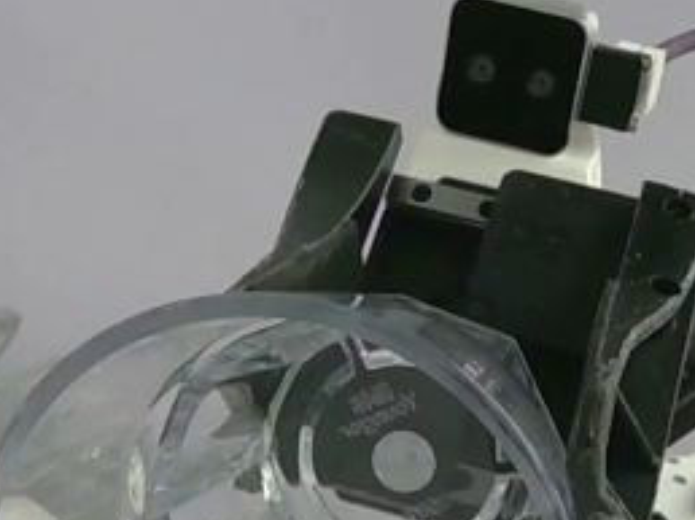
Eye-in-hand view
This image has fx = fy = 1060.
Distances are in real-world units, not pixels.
What's the distance between the spot at (615, 505) and the spot at (634, 303)? Tell me briefly.
Answer:
The distance is about 4.8 cm.
What's the distance between the spot at (623, 451) and the spot at (308, 246)? Tell me briefly.
Answer:
The distance is about 8.9 cm.
What's the distance between the spot at (451, 278) and the spot at (529, 168)? Tell me briefly.
Answer:
The distance is about 4.7 cm.
